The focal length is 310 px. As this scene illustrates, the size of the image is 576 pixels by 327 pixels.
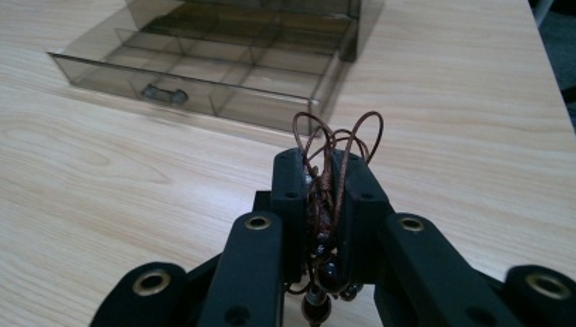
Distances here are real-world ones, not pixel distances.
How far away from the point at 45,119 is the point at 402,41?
0.988ft

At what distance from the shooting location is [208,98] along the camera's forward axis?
0.697 feet

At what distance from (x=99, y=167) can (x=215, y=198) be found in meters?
0.085

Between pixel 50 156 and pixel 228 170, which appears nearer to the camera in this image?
pixel 228 170

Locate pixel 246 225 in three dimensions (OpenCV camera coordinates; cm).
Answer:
(-0.9, 1.4, 7.2)

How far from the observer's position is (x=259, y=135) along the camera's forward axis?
20.7 cm

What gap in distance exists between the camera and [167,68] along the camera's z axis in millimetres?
271

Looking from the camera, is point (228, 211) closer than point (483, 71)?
Yes

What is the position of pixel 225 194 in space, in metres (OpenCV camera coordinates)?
(-0.035, 0.018, 0.176)

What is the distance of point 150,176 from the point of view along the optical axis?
190mm

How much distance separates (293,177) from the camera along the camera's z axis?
8.9 centimetres

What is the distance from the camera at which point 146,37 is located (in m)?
0.313

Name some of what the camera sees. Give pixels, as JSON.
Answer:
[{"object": "beaded cord bracelet", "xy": [329, 156]}]

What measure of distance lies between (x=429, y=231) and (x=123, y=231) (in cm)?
15.5

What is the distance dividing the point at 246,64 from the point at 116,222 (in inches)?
6.45

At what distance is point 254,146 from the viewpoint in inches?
7.89

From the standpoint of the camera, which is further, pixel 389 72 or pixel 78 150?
pixel 389 72

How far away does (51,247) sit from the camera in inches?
6.36
